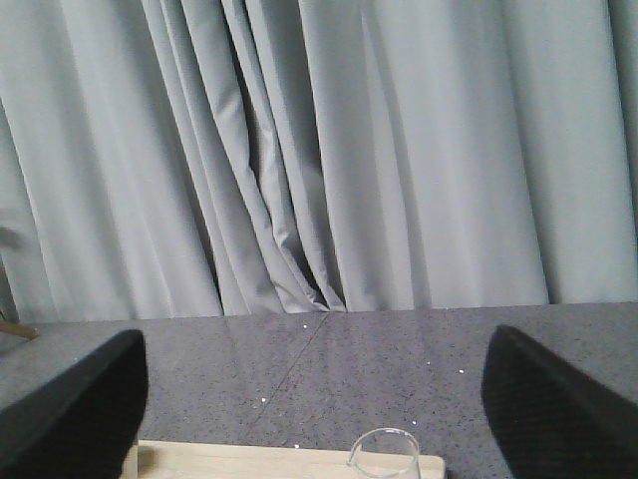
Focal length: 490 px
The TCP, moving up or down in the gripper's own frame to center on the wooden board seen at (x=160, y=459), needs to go 30.8 cm down.
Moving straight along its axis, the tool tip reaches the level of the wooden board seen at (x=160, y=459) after 27.4 cm.
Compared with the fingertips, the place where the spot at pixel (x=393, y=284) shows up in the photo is higher.
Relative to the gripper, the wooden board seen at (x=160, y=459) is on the left.
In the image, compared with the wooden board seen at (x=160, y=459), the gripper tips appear higher.
